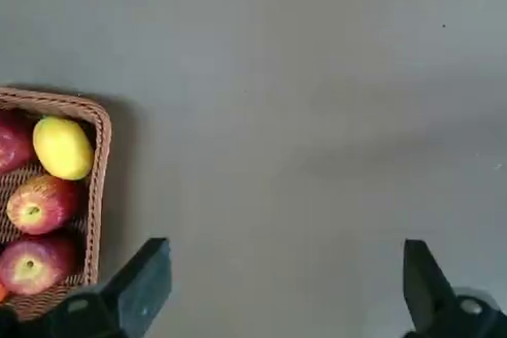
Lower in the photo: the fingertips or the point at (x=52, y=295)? The point at (x=52, y=295).
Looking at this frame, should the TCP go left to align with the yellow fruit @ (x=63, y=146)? Yes.
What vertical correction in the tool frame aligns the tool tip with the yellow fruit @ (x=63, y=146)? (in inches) Down: 1.2 in.
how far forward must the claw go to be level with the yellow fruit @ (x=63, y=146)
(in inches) 12.8 in.
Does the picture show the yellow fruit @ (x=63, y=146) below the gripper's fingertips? No.
